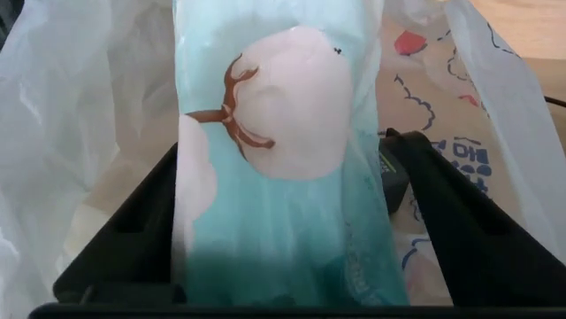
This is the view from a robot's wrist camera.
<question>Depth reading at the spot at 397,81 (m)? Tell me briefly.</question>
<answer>0.269 meters, roughly.</answer>
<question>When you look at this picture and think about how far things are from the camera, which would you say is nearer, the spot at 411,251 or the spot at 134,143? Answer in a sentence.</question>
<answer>The spot at 411,251 is closer.</answer>
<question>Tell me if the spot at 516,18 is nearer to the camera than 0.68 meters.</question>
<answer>Yes.</answer>
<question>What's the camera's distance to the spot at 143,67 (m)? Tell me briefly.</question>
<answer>About 0.208 meters.</answer>
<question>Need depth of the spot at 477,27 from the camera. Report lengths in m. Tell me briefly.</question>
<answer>About 0.169 meters.</answer>
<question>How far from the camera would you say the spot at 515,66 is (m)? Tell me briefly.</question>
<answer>Close to 0.153 meters.</answer>
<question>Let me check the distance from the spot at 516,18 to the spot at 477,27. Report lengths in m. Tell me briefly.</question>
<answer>Roughly 0.344 meters.</answer>
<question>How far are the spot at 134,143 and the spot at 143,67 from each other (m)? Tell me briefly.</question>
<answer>Around 0.058 meters.</answer>
